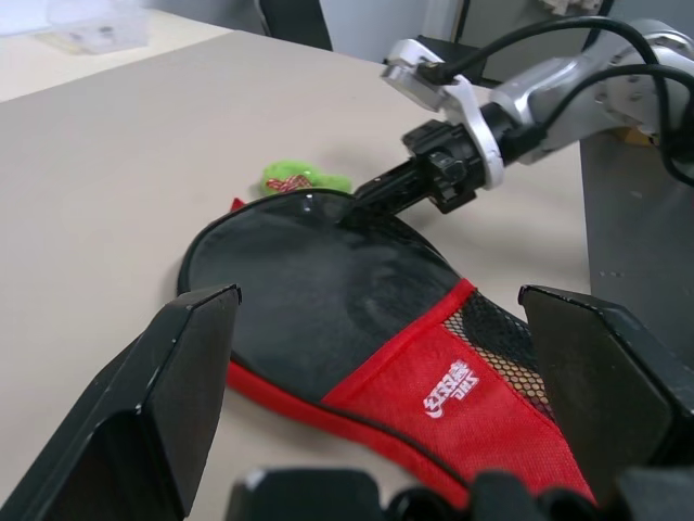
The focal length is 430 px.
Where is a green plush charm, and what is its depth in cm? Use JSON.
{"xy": [285, 176], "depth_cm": 38.4}
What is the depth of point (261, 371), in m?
0.220
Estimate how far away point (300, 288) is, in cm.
27.2
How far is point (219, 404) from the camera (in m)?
0.087
